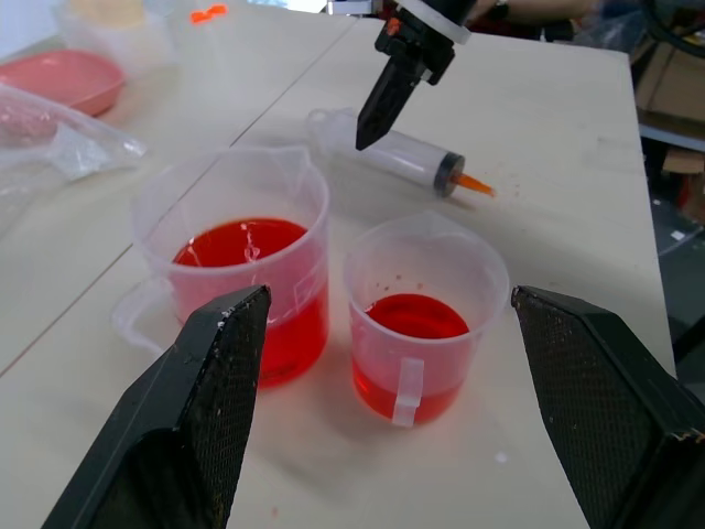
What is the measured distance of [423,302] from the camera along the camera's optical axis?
0.801 ft

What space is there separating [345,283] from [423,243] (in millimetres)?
50

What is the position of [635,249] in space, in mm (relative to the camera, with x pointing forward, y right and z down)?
(328, 214, -12)

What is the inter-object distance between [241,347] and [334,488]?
16.3 cm

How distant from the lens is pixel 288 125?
0.451 m

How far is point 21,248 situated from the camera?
1.079 feet

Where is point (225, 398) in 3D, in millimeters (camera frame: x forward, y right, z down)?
(71, -21, 22)

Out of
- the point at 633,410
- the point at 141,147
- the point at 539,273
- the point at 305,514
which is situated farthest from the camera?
the point at 141,147

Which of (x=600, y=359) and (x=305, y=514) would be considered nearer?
(x=600, y=359)

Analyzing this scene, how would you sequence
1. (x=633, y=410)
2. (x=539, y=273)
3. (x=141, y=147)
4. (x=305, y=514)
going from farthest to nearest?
(x=141, y=147), (x=539, y=273), (x=305, y=514), (x=633, y=410)

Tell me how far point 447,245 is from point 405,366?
0.071m

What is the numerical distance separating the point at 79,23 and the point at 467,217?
524 mm

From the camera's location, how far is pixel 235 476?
75 millimetres

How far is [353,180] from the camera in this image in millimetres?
384

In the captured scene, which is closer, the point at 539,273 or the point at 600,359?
the point at 600,359

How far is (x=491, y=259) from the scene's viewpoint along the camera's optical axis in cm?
21.6

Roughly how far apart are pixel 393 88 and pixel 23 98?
0.328m

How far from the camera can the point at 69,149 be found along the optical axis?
0.376m

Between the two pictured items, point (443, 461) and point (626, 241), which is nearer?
point (443, 461)

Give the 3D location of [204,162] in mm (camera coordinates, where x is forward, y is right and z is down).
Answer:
(229, -78, -55)

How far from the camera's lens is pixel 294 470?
0.218 m

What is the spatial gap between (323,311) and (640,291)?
0.732 feet

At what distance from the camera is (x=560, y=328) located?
0.271 feet
